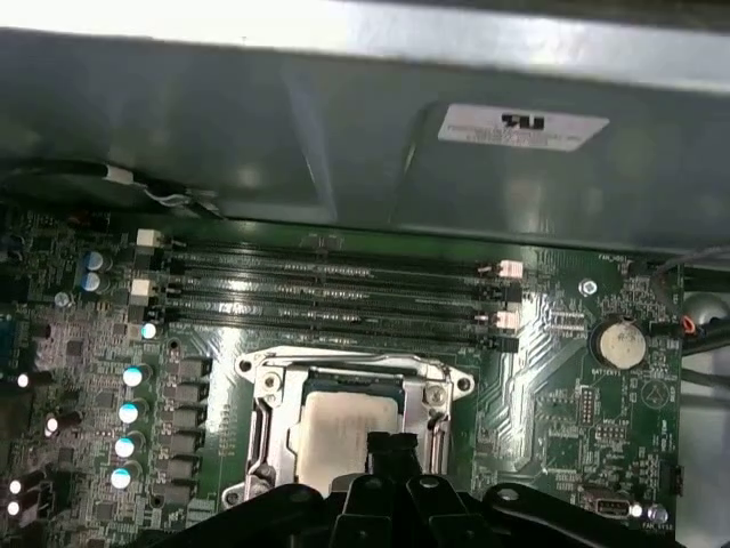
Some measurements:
Across, is the coin battery at pixel (618, 340) bigger than 0.01 m?
(A) No
(B) Yes
-> B
Next, the distance between the cpu cover at pixel (355, 368) and the coin battery at pixel (618, 340).
(A) 0.076 m
(B) 0.113 m
-> B
